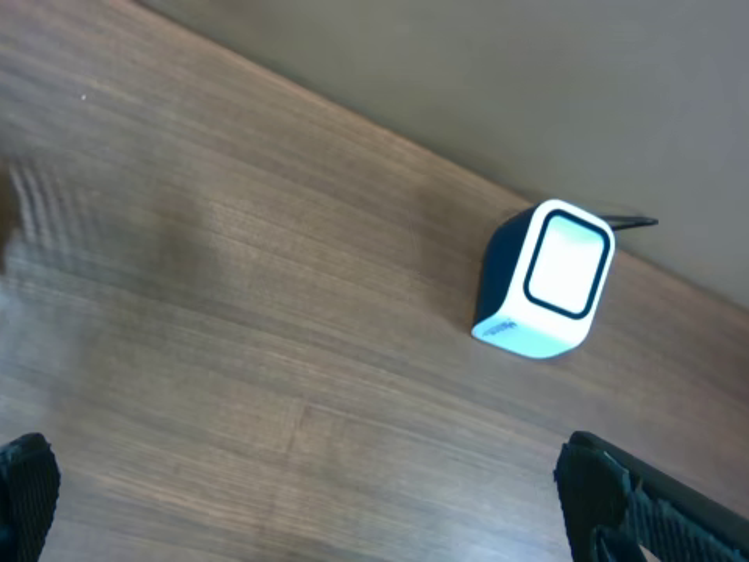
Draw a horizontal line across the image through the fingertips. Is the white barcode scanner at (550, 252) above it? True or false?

True.

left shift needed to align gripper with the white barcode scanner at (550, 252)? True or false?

False

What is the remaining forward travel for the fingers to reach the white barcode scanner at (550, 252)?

Around 32.4cm forward.

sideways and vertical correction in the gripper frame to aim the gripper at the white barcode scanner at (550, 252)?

The gripper should go 20.2cm right and 9.2cm down.

